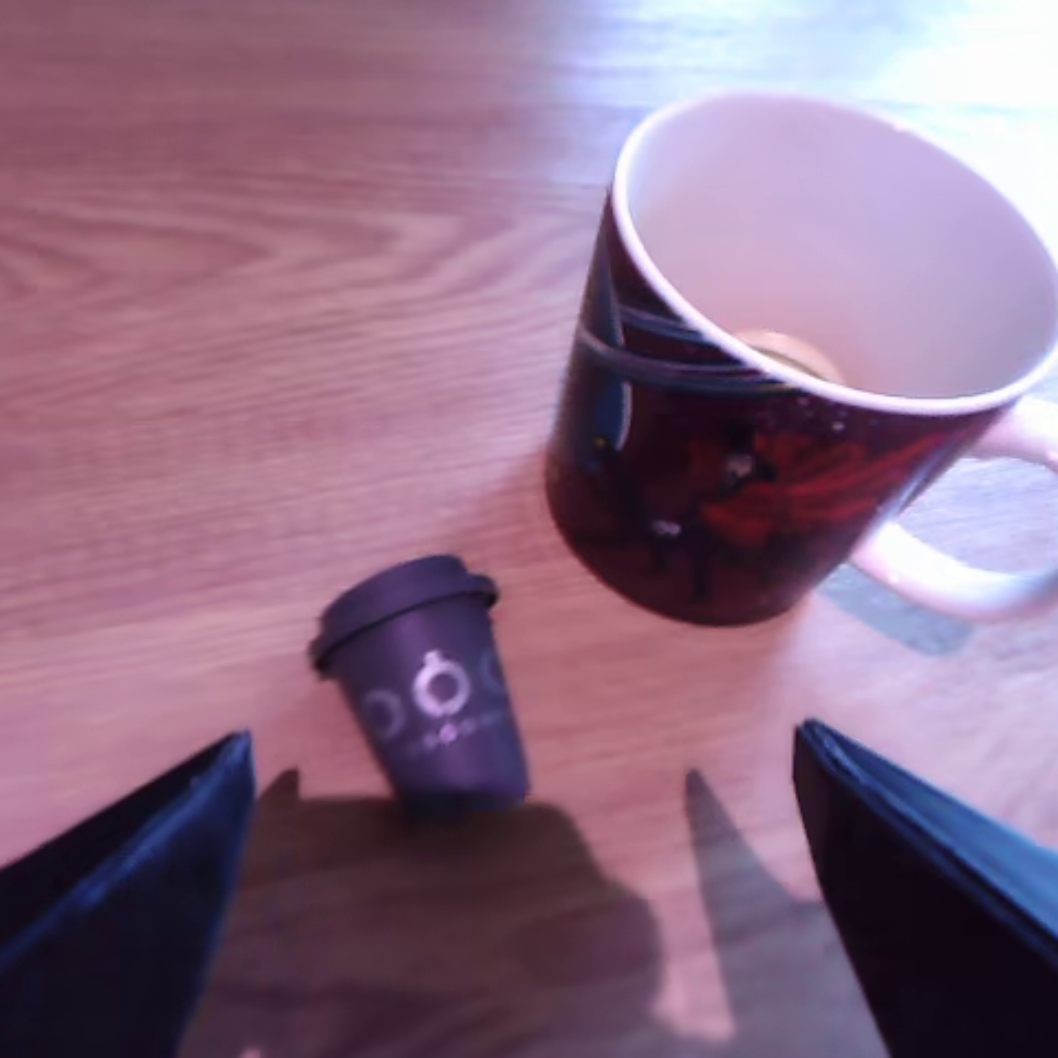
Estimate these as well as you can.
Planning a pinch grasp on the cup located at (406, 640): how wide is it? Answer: Roughly 2.6 centimetres.
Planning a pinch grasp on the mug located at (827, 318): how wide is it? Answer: Roughly 8.2 centimetres.
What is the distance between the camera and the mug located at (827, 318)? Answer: Somewhere near 22.5 centimetres.
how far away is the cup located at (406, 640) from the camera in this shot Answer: 16.3 centimetres.
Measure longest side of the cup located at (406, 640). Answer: It measures roughly 4.1 centimetres.
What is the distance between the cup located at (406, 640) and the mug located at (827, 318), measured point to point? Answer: It comes to 12.7 centimetres.
